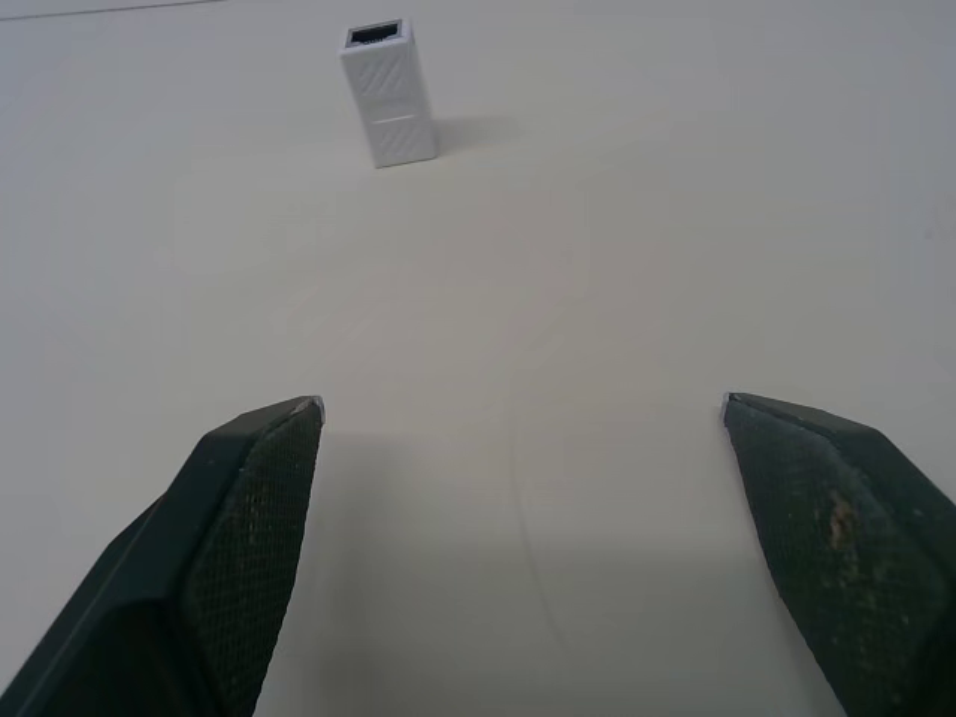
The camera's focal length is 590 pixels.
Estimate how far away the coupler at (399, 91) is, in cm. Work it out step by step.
Physical size ≈ 1.9 cm
Edges: (355, 102), (424, 86)
Size in pixels = √((424 − 355)² + (102 − 86)²) = 71 px
Distance from the camera = focal length × physical size / size in pixels = 590 × 1.9 / 71 = 15.8 cm
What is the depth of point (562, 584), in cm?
9.1
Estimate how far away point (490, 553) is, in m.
0.094
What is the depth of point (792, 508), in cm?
7.8
